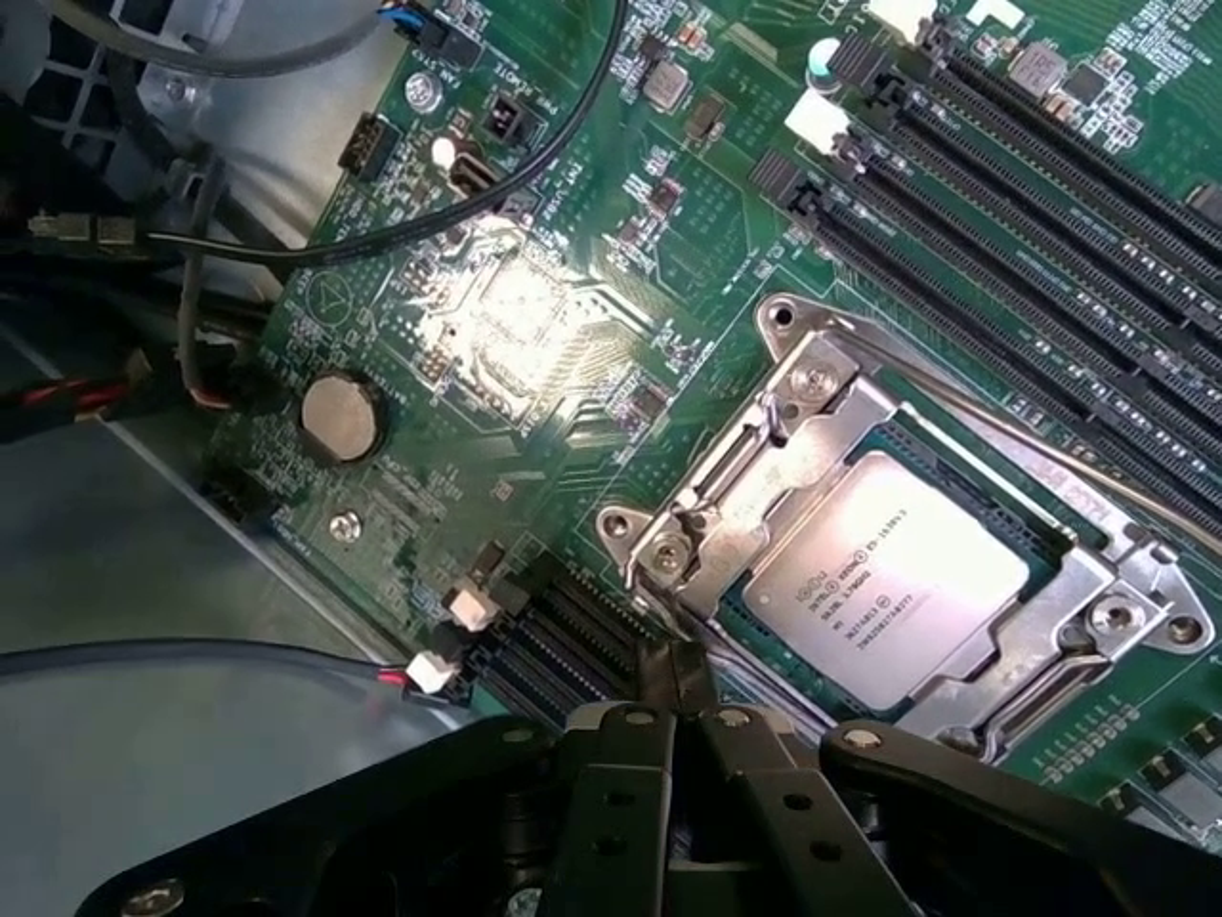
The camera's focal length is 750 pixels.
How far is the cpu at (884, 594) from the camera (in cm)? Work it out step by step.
Real span ≈ 4.3 cm
Endpoints: (819, 672), (960, 505)
Span in the image = sqrt((960 - 819)^2 + (672 - 505)^2) = 219 px
Depth = focal length * real span / span in the image = 750 * 4.3 / 219 = 14.7 cm
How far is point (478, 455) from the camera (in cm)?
17.3
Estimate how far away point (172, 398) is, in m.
0.166
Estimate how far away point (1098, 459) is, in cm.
13.5
